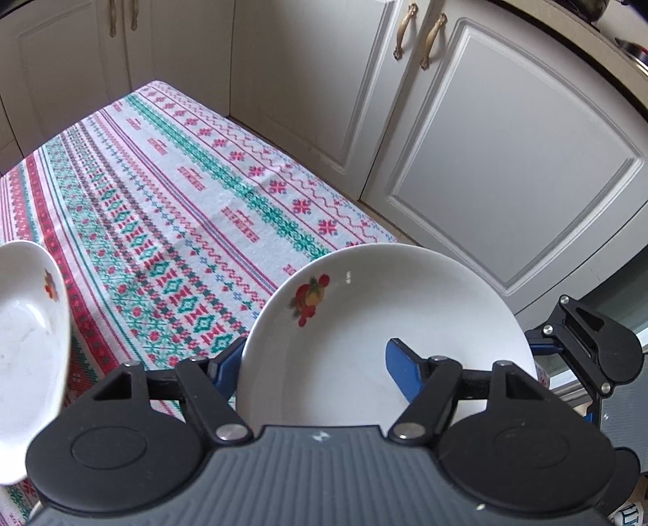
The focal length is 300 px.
Operator: Which has the lower depth value, the spot at pixel <351, 95> or the patterned cloth at <161, 202>? If something is missing from the image, reply "null".
Robot: The patterned cloth at <161, 202>.
